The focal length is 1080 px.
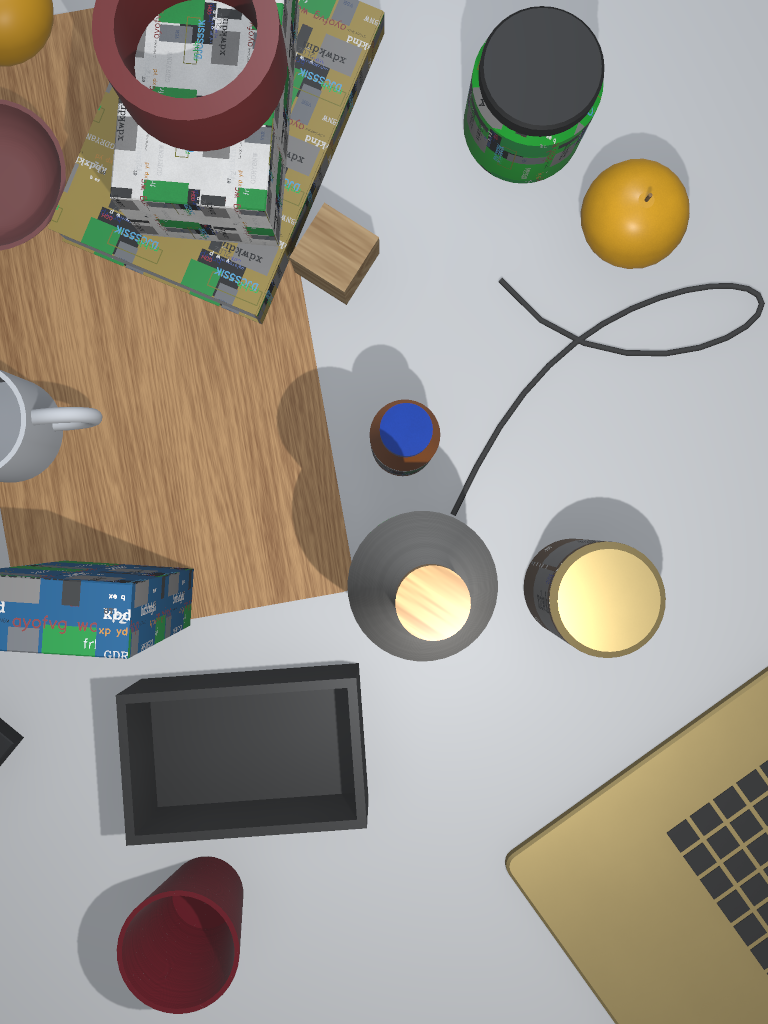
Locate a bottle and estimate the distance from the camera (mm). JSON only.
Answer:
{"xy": [404, 437], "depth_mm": 610}

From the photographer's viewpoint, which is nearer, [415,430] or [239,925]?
[415,430]

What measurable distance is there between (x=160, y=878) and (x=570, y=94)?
1.853ft

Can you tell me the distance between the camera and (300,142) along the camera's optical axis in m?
0.700

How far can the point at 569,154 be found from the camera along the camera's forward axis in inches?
27.58

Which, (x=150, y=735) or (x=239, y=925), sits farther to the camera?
(x=150, y=735)

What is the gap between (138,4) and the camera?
0.594m

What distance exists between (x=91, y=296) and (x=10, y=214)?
3.01 inches

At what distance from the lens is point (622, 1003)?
71.6cm

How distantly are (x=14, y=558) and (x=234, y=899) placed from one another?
0.268m

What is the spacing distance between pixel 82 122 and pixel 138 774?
0.435 metres

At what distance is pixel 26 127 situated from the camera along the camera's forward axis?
0.717 metres

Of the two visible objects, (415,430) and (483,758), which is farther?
(483,758)

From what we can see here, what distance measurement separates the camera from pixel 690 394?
2.401 ft

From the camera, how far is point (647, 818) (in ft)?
2.352

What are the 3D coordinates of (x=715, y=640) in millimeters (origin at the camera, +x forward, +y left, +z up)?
(730, -224, -87)

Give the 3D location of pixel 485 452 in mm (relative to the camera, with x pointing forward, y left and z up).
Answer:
(727, -68, 40)

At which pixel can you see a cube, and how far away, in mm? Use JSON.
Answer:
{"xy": [335, 253], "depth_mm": 690}

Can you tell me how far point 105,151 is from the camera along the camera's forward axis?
0.700m
